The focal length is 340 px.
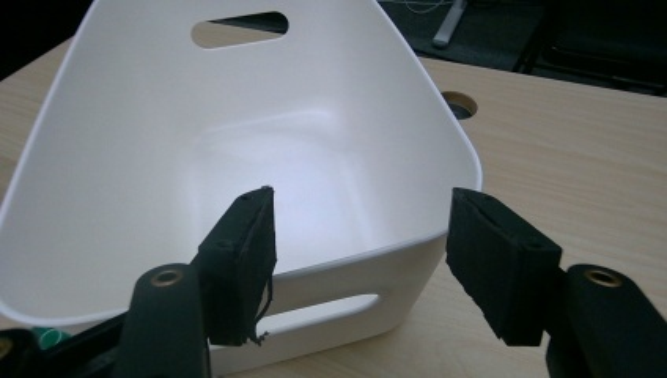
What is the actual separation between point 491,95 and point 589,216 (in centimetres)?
17.0

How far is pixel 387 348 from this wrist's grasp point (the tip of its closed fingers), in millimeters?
158

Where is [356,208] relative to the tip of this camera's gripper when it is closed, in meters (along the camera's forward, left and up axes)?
(0.176, -0.011, -0.008)

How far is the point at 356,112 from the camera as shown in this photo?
308mm

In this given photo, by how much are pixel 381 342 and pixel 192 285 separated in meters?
0.20

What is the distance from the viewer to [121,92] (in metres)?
0.25

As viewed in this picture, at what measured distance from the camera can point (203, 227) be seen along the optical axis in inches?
11.01

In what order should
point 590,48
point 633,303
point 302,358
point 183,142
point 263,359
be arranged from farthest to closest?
1. point 590,48
2. point 183,142
3. point 302,358
4. point 263,359
5. point 633,303

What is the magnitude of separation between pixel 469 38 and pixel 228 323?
1846mm

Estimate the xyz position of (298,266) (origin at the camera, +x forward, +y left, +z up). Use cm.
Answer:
(25.5, 2.5, -5.8)

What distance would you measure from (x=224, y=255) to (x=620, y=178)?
14.98 inches

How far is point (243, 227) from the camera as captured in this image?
0.08 metres

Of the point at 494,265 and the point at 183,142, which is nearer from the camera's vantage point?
the point at 494,265

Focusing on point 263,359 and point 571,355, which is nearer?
point 571,355

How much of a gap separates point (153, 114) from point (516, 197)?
32.5cm

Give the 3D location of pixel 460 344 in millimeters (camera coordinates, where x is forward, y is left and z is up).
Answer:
(231, -87, -105)

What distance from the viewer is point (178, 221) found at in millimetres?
276

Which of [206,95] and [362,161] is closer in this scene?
[362,161]

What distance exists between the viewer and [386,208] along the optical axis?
268mm

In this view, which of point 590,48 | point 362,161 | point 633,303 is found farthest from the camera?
point 590,48

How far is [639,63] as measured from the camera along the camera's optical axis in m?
0.81

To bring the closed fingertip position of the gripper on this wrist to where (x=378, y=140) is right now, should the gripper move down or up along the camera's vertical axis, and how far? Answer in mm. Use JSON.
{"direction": "up", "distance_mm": 47}

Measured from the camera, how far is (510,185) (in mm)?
313

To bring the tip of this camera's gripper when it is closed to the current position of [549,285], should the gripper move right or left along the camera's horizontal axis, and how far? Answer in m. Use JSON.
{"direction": "right", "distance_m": 0.036}

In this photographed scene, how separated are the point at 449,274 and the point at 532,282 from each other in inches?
7.99

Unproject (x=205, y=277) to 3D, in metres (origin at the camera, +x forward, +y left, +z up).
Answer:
(0.072, 0.027, -0.019)

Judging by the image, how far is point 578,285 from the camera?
0.211 ft
